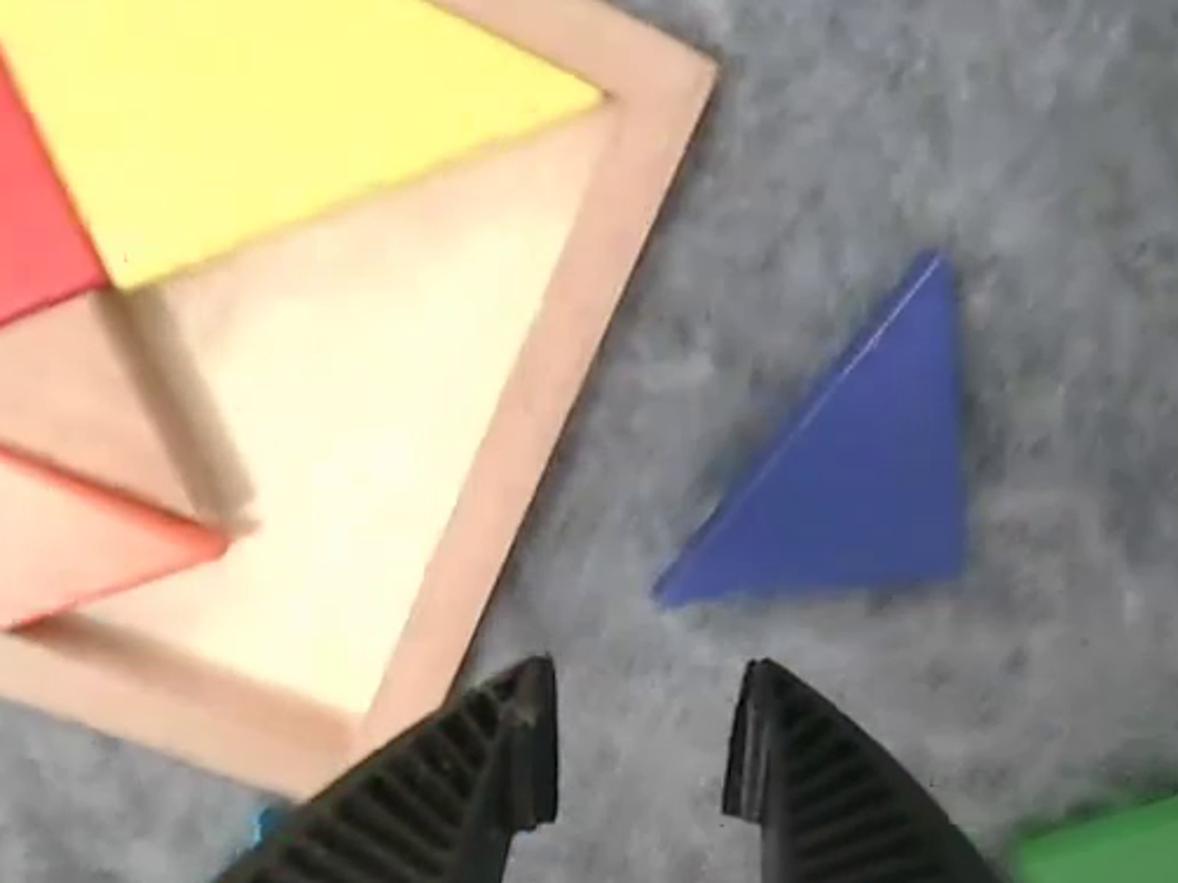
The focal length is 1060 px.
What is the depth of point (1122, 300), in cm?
16.1
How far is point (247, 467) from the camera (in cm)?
16.2
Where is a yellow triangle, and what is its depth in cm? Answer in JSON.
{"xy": [214, 101], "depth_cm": 14.0}
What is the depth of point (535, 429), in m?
0.158
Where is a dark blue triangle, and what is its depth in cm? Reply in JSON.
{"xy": [853, 500], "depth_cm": 15.9}
